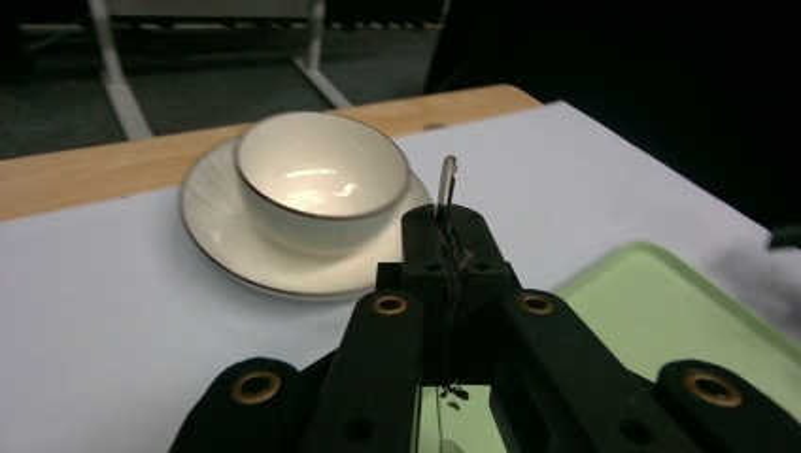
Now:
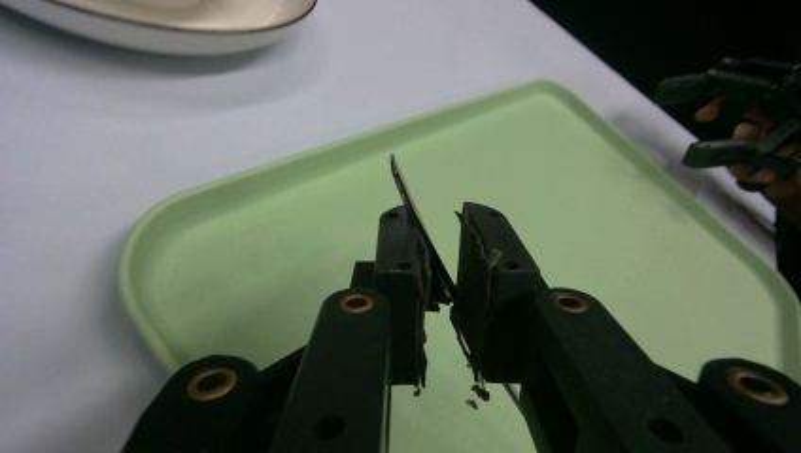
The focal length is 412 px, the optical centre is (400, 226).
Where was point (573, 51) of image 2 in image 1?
[671, 184]
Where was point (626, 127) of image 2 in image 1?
[733, 269]
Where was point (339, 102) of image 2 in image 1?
hidden
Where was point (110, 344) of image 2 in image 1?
out of view
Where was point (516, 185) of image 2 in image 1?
hidden
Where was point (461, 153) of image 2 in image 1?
hidden
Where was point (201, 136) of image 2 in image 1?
hidden
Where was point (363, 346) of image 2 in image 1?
on the gripper
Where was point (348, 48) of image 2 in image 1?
hidden
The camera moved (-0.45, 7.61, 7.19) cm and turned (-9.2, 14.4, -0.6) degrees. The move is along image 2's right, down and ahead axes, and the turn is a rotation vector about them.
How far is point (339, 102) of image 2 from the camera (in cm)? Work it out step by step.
Same point in image 1: hidden, so can't triangulate
Estimated depth ≈ 23.8 cm
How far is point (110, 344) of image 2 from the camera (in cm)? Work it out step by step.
Same point in image 1: out of view, so can't triangulate
Estimated depth ≈ 11.9 cm
